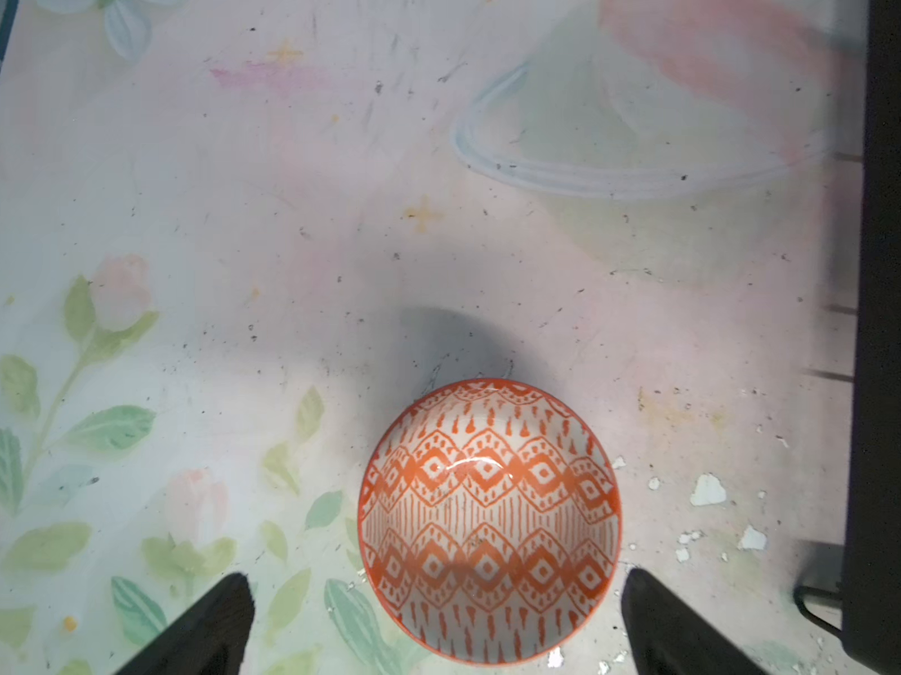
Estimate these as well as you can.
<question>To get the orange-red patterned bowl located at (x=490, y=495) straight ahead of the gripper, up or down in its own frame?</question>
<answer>down</answer>
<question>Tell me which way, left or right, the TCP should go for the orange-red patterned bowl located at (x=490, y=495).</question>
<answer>right</answer>
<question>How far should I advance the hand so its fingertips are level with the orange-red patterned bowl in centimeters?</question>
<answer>8.3 cm</answer>
